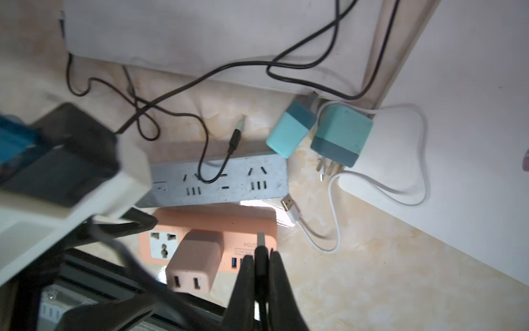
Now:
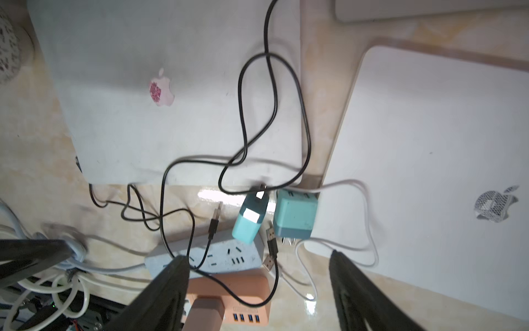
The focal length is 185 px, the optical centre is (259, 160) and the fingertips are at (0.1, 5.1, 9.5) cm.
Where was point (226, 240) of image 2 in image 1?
[251, 156]
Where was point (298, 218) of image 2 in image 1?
[350, 136]
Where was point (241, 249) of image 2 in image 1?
[267, 171]
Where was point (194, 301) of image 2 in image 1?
[186, 234]
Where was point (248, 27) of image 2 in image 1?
out of view
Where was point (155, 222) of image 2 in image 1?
[151, 128]
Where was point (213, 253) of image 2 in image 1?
[228, 172]
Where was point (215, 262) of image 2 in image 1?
[227, 185]
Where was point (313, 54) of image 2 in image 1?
out of view
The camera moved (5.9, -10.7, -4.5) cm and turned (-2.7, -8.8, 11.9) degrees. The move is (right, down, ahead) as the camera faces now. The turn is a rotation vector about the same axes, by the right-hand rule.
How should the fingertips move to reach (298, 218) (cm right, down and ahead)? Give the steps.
Same point in image 1: (350, 136)
Lens distortion: small
Without the rotation = (350, 136) rotated by (2.7, 8.8, -11.9) degrees = (381, 101)
Disparity in y = 101 - 218 = -117 px
Pixels from centre = 101 - 160 = -59 px
Depth = (focal length * move down - pixels from centre * move ahead) / disparity = (185 * (-10.7) - (-59) * (-4.5)) / (-117) = (-1979.5 - 265.5) / (-117) = -2245 / (-117) = 19.2 cm
Right of the camera ≈ 4.1 cm
Down from the camera ≈ 5.6 cm
Offset = (right, down, depth) - fingertips = (4.1, 5.6, 19.2) - (0.1, 5.1, 9.5) = (4.0, 0.5, 9.7) cm
If I closed now, would that point be between the fingertips? no
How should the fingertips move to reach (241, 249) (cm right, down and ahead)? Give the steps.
Same point in image 1: (267, 171)
Lens distortion: small
Without the rotation = (267, 171) rotated by (2.7, 8.8, -11.9) degrees = (297, 158)
Disparity in y = 158 - 249 = -91 px
Pixels from centre = 158 - 160 = -2 px
Depth = (focal length * move down - pixels from centre * move ahead) / disparity = (185 * (-10.7) - (-2) * (-4.5)) / (-91) = (-1979.5 - 9) / (-91) = -1988.5 / (-91) = 21.9 cm
Right of the camera ≈ -2.1 cm
Down from the camera ≈ 9.8 cm
Offset = (right, down, depth) - fingertips = (-2.1, 9.8, 21.9) - (0.1, 5.1, 9.5) = (-2.2, 4.7, 12.4) cm
If I closed now, would that point be between the fingertips? no
